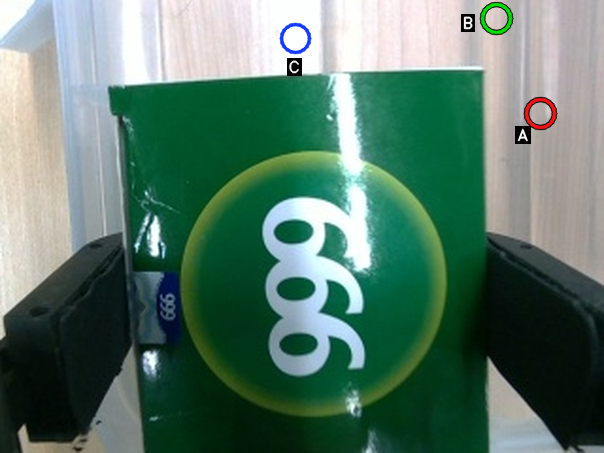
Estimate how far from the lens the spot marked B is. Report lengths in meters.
about 0.204 meters
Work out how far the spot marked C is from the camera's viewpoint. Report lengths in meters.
about 0.189 meters
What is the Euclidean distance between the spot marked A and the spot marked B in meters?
about 0.051 meters
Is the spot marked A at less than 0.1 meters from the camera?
no
